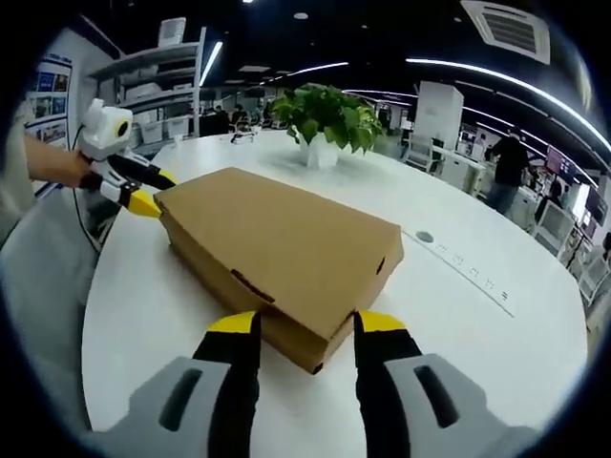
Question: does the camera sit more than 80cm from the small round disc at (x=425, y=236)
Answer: No

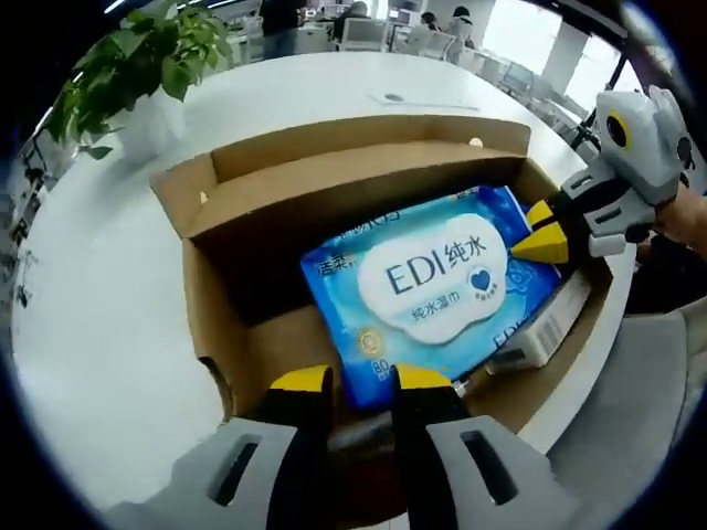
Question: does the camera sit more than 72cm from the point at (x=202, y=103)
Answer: No

